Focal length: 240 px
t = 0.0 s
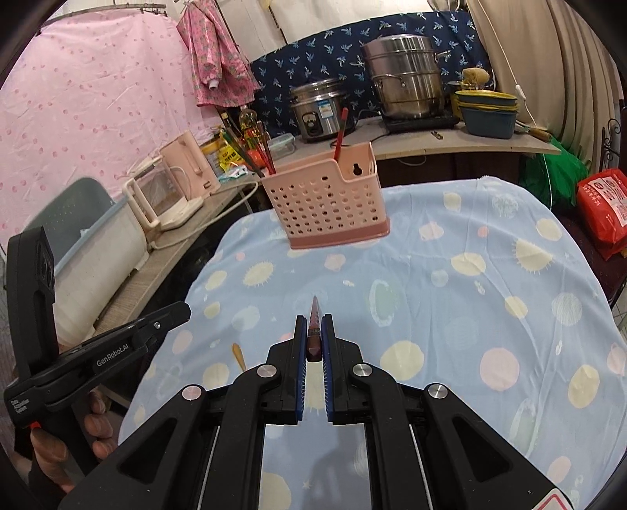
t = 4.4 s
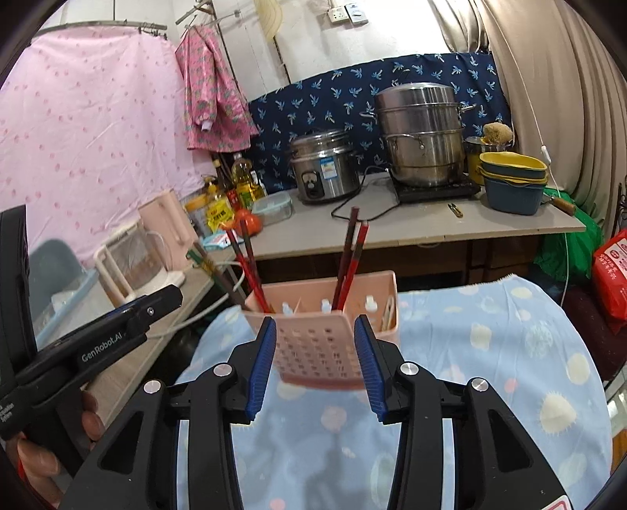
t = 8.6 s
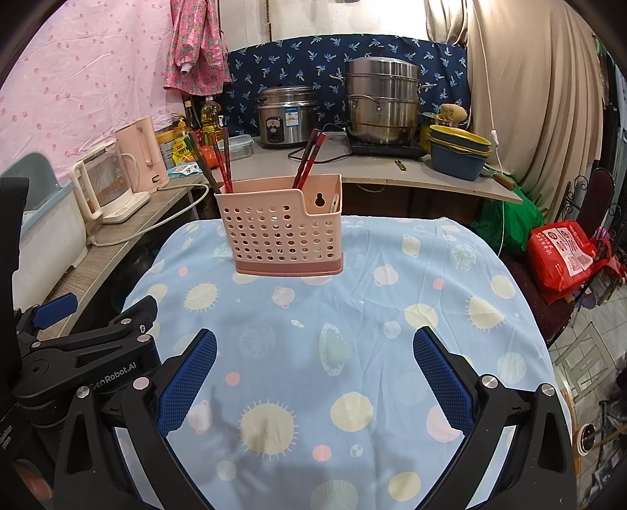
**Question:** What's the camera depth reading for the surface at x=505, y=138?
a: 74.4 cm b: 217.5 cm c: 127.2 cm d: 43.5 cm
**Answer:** a

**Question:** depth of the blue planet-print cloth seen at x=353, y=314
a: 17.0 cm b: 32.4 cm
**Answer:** b

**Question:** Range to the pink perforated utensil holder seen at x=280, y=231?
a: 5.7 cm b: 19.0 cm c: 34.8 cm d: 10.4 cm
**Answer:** c

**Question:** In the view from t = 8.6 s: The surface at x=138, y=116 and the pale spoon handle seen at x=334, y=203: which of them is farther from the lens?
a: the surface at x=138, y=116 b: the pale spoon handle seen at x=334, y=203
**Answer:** a

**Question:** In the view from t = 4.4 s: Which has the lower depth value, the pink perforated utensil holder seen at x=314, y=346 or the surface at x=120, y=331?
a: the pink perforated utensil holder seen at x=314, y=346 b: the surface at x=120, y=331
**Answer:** b

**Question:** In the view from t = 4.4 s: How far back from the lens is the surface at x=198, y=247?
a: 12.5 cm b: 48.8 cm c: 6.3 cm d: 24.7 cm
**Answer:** d

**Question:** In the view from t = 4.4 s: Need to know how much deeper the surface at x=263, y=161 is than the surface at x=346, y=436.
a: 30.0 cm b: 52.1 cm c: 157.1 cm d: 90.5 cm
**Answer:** d

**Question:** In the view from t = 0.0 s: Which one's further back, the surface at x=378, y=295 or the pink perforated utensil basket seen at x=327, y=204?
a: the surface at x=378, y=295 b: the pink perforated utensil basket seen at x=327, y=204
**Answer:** b

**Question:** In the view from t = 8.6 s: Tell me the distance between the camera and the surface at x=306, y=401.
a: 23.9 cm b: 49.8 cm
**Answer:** a

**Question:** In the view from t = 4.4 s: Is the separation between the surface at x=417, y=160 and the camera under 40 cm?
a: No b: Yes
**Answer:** a

